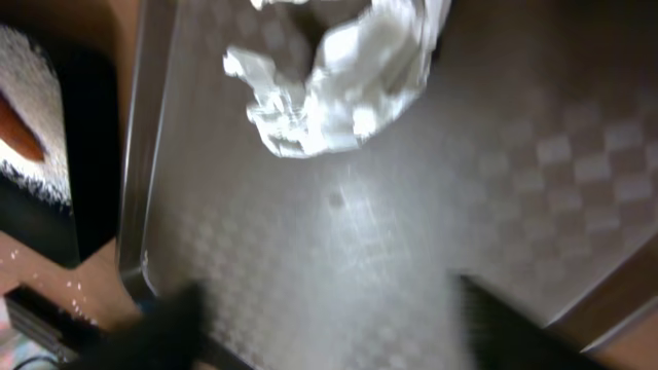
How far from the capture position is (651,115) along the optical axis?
0.135 metres

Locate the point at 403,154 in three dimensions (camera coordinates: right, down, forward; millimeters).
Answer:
(41, -16, 179)

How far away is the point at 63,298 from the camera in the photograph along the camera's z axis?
1.292ft

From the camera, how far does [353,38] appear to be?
0.503 feet

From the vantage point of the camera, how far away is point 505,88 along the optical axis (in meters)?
0.151

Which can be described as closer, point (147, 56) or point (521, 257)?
point (521, 257)

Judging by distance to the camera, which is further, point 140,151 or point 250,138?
point 140,151

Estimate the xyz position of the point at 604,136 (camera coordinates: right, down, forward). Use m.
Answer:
(0.121, -0.021, 0.143)

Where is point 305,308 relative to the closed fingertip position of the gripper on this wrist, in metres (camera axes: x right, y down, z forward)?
(-0.015, 0.057, 0.150)

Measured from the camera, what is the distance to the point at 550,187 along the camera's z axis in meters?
0.158

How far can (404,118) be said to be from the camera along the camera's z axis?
0.565 ft

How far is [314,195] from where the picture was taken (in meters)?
0.208

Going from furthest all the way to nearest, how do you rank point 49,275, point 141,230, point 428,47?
1. point 49,275
2. point 141,230
3. point 428,47

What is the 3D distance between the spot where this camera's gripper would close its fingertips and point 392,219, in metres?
0.108

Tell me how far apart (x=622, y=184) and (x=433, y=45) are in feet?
0.344

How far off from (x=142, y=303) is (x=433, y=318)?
261 mm

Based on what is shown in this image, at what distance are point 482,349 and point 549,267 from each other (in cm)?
12.9

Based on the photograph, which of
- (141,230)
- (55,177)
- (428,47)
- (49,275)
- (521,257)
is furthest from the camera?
(49,275)

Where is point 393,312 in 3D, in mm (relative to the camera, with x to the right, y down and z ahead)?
(44, 85, 217)

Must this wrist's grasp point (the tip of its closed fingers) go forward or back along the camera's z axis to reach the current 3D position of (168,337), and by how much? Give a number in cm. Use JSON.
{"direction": "back", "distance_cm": 2.1}

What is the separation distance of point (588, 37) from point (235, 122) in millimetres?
182

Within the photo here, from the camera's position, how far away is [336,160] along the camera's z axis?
0.638ft

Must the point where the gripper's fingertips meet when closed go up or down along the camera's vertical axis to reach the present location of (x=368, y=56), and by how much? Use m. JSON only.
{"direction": "up", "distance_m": 0.089}

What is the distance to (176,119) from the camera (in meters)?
0.228

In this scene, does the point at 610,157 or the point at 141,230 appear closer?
the point at 610,157

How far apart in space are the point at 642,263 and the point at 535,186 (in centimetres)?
5.9

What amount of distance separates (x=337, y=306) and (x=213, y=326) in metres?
0.132
